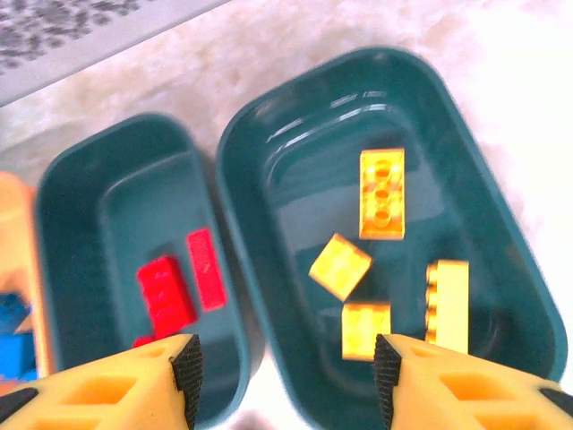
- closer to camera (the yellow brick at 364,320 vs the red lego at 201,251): yellow brick
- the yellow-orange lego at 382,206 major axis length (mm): 67
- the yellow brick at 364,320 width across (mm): 32
